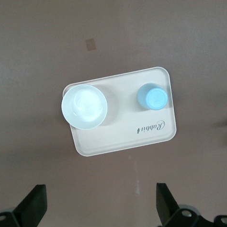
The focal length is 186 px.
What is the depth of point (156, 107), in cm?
45.7
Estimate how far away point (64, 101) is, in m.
0.48
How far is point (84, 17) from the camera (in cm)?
49.4
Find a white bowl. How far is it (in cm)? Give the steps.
Position in the image: (84, 106)
Opposite edges: (61, 106), (106, 106)
Size in the image = 106 - 61 = 45 px
Physical size ≈ 11.8 cm
Distance from the camera = focal length × physical size / size in the image = 186 × 11.8 / 45 = 48.8 cm
